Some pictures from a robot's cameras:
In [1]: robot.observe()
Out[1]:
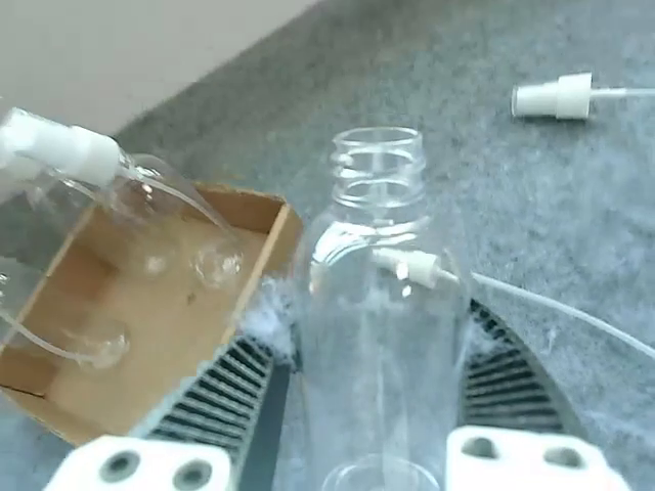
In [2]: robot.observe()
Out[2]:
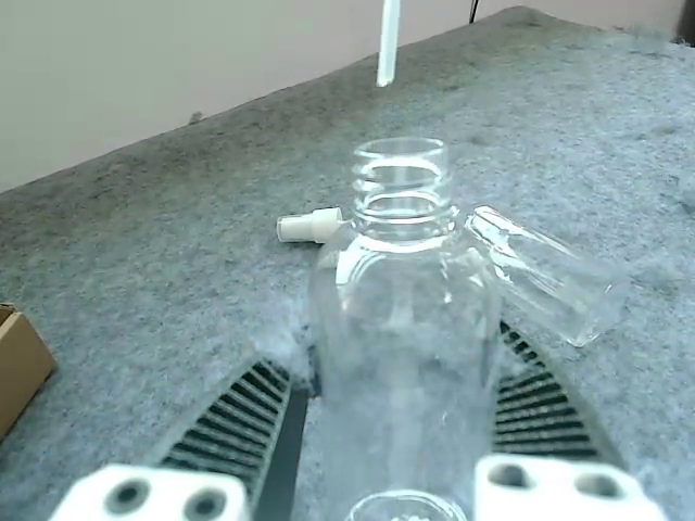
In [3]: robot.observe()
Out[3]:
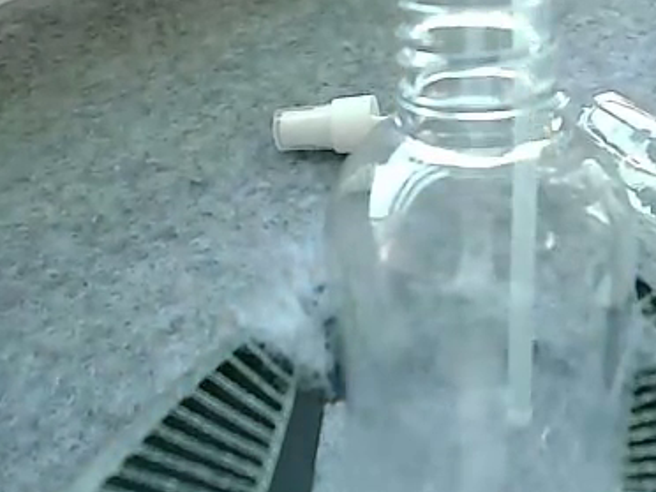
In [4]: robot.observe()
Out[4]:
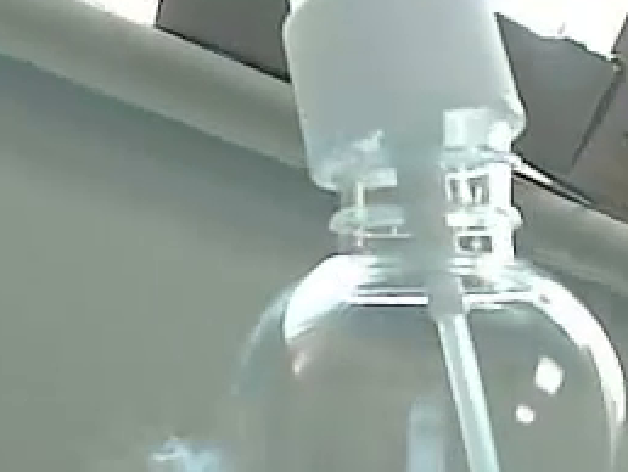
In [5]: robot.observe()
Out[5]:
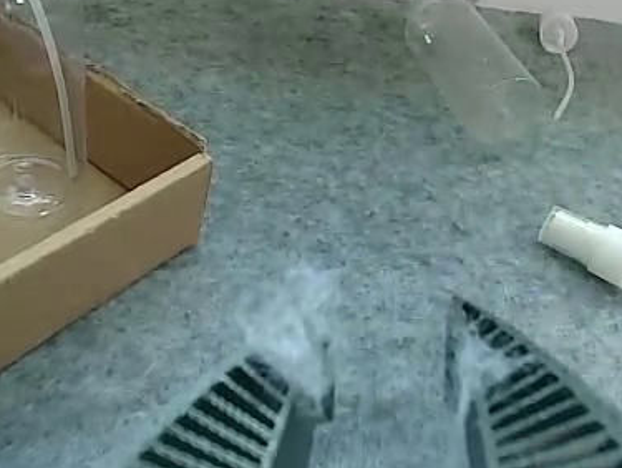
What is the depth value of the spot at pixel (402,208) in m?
about 0.308 metres
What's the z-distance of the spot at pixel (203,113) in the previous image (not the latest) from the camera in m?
about 0.428 metres
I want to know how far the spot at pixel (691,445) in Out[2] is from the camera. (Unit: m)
about 0.206 metres
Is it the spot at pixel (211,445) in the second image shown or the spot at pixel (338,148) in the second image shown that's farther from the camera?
the spot at pixel (338,148) in the second image shown
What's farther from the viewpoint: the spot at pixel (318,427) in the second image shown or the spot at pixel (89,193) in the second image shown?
the spot at pixel (89,193) in the second image shown
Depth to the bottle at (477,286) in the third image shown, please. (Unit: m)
about 0.103 metres
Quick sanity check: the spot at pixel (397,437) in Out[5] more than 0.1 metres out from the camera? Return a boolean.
true
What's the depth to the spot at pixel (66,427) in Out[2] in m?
about 0.236 metres
